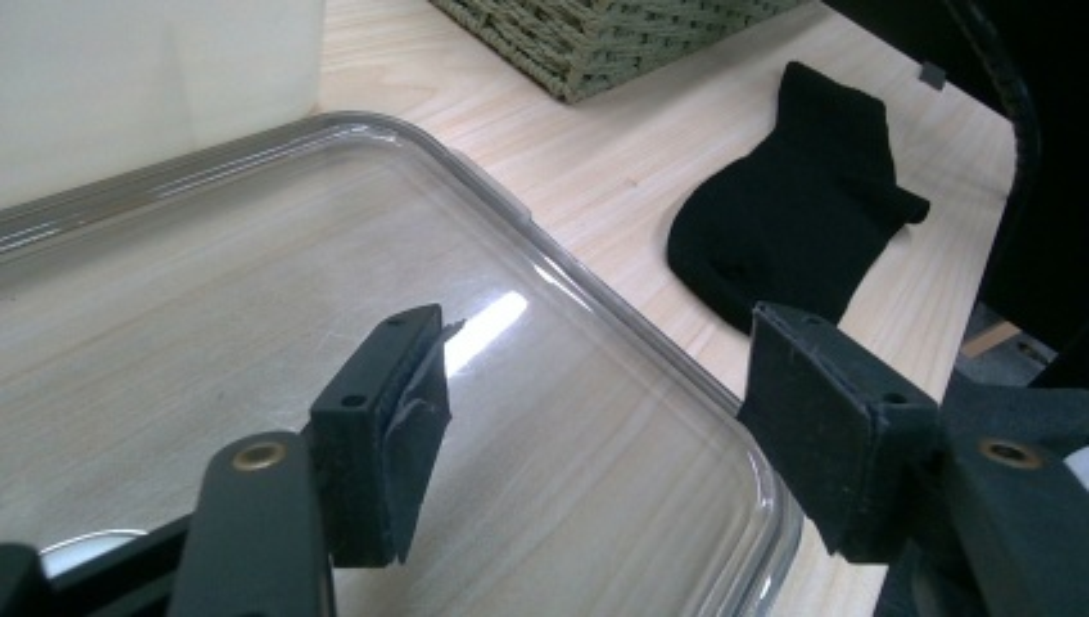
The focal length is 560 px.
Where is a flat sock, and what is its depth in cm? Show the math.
Location: (794, 219)
Opposite edges: (738, 162), (871, 263)
Size in pixels = √((871 - 738)² + (263 - 162)²) = 167 px
Actual size ≈ 7.8 cm
Depth = focal length × actual size / size in pixels = 560 × 7.8 / 167 = 26.2 cm
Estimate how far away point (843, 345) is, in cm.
8.2
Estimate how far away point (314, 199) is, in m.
0.18
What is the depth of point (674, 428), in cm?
17.2
